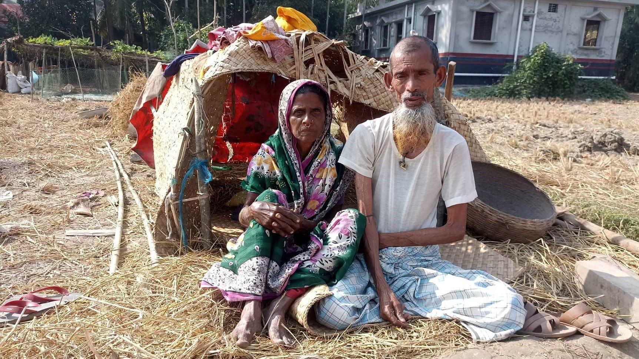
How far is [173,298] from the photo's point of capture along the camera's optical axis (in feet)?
7.67

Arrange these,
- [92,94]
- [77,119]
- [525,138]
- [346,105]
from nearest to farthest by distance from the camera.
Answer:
[346,105], [525,138], [77,119], [92,94]

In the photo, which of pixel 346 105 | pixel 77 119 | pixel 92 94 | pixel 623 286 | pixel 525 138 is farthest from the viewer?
pixel 92 94

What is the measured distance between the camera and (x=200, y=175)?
2990 millimetres

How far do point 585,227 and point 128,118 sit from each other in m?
6.95

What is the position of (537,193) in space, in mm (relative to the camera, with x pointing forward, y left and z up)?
(3631, -1893, -118)

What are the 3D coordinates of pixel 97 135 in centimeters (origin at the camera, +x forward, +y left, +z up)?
(775, 411, 82)

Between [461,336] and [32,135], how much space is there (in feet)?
26.3

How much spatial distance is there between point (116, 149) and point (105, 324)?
5233mm

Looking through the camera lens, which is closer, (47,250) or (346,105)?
(47,250)

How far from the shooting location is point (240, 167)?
491 cm

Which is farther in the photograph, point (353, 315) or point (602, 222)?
point (602, 222)

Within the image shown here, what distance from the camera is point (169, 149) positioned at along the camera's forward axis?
343 cm

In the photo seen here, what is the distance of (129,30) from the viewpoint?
2580 cm

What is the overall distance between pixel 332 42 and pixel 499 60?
59.2 ft

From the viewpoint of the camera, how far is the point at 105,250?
3.23m

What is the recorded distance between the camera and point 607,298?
2488mm

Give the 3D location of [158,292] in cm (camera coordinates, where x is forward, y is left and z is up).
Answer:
(246, 95, -66)

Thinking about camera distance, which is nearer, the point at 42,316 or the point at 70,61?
the point at 42,316

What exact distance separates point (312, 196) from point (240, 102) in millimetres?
2505

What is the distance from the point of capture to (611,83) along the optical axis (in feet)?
59.4

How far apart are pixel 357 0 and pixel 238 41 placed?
22644 mm

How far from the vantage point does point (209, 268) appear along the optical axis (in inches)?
110
